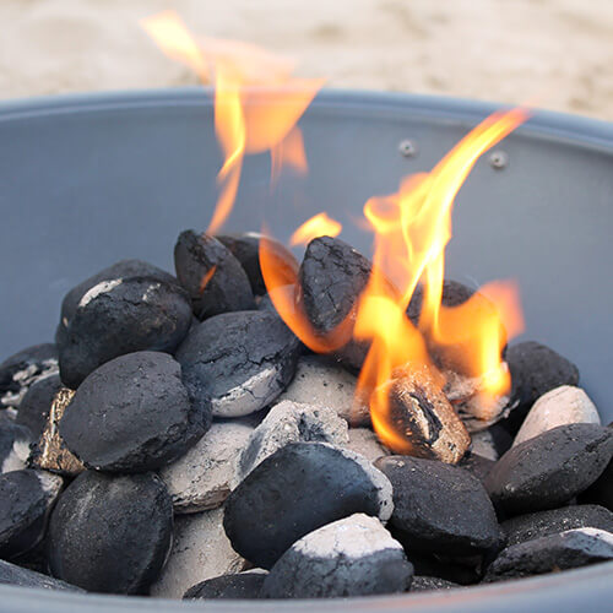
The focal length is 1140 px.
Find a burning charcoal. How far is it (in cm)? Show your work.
Pixel: (300, 498)
Edges: (224, 527), (375, 468)
Size in the image = √((375 − 224)² + (527 − 468)²) = 162 px
True size ≈ 4.9 cm
Depth = focal length × true size / size in the image = 1140 × 4.9 / 162 = 34.5 cm
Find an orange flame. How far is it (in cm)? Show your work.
Pixel: (239, 99)
Edges: (173, 11), (278, 163)
Size in the image = √((278 − 173)² + (163 − 11)²) = 185 px
True size ≈ 8.6 cm
Depth = focal length × true size / size in the image = 1140 × 8.6 / 185 = 53.0 cm
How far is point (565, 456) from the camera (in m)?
0.38
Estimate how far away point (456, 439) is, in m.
0.41
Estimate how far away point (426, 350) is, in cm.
43.4
